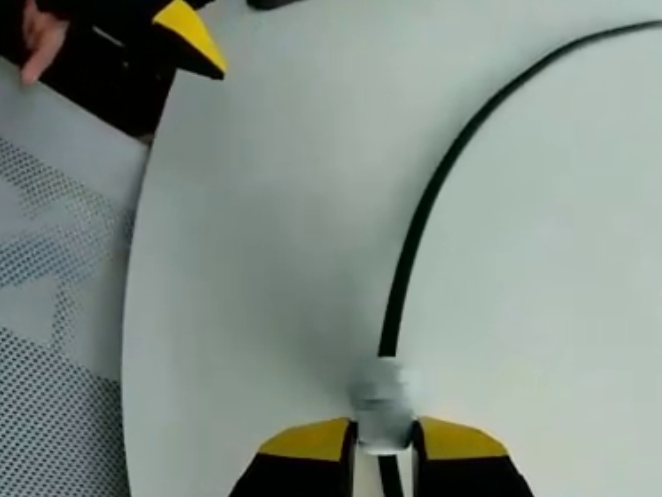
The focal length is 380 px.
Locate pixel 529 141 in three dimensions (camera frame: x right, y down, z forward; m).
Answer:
(0.100, -0.055, 0.165)

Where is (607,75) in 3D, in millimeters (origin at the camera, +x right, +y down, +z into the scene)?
(175, -112, 173)

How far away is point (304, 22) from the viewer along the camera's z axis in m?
0.282

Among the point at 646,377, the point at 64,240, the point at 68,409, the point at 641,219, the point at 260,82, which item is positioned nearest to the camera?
the point at 646,377

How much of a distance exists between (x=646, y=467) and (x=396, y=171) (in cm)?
17.5

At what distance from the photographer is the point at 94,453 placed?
0.510 ft

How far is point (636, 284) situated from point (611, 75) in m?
0.149

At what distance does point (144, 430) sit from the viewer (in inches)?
5.81

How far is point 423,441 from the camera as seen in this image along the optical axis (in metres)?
0.089

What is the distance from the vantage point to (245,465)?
13.0cm

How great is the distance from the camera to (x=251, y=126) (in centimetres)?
22.4

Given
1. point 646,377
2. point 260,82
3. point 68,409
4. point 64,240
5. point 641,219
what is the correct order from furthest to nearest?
1. point 260,82
2. point 64,240
3. point 68,409
4. point 641,219
5. point 646,377

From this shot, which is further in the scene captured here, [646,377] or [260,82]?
[260,82]

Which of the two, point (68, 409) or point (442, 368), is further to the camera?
point (68, 409)

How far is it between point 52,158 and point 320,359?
21.8cm

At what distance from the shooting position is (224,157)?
217 mm

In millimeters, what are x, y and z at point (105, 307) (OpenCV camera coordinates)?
(-141, 37, 202)

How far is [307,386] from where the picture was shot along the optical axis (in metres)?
0.140

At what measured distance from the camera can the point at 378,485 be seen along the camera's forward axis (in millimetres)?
115

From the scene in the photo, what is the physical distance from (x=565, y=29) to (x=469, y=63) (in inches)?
3.81

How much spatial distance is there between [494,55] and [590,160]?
10.0 centimetres

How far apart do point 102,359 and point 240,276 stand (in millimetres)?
109

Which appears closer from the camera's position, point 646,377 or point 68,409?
point 646,377
